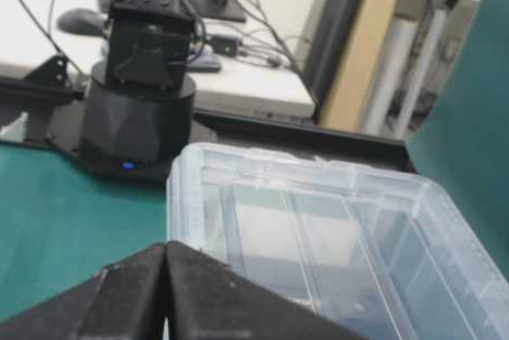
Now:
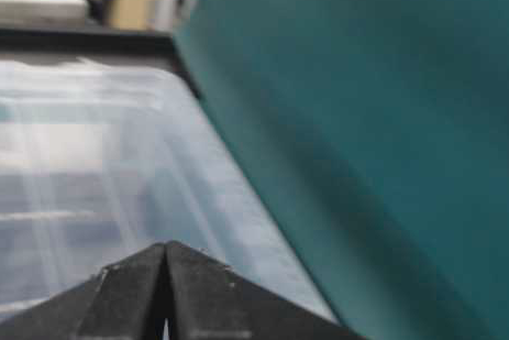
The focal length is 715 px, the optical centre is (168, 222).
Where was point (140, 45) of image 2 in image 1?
[371, 150]
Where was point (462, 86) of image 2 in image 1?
out of view
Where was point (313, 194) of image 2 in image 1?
out of view
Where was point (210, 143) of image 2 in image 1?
[477, 256]
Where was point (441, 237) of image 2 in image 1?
out of view
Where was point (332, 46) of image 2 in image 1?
out of view
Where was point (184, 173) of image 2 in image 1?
[440, 282]
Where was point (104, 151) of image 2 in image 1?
[354, 249]
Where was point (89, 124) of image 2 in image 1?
[344, 221]
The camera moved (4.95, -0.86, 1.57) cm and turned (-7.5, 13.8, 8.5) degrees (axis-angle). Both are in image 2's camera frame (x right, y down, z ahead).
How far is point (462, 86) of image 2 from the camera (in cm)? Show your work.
In image 1: out of view, so can't triangulate
Depth: about 49.9 cm
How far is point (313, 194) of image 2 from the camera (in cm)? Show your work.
In image 1: out of view, so can't triangulate
Depth: about 66.1 cm
